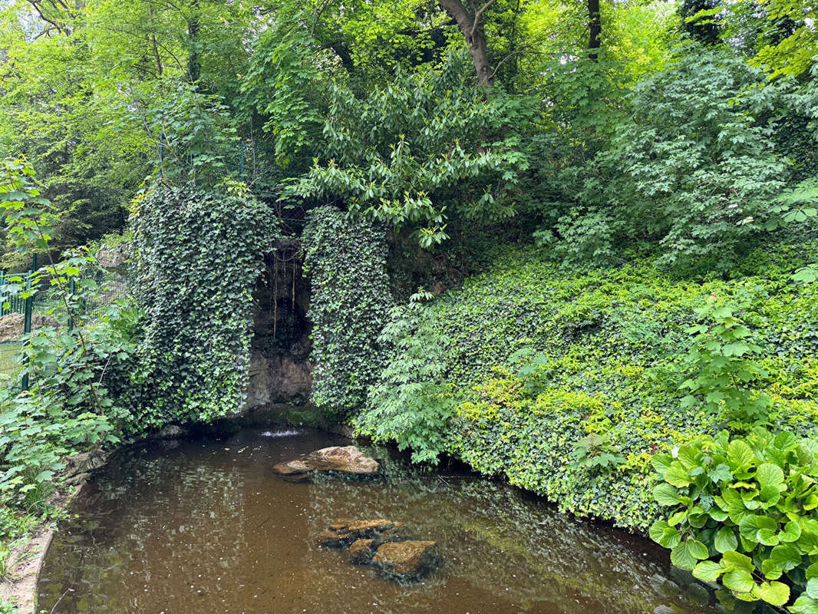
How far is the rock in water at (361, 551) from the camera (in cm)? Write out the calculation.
Edges: (347, 550), (375, 550)
Real size ≈ 27.3 cm
Size in the image = 375 - 347 = 28 px
Focal length ≈ 430 px
Depth = focal length · real size / size in the image = 430 · 27.3 / 28 = 419.2 cm
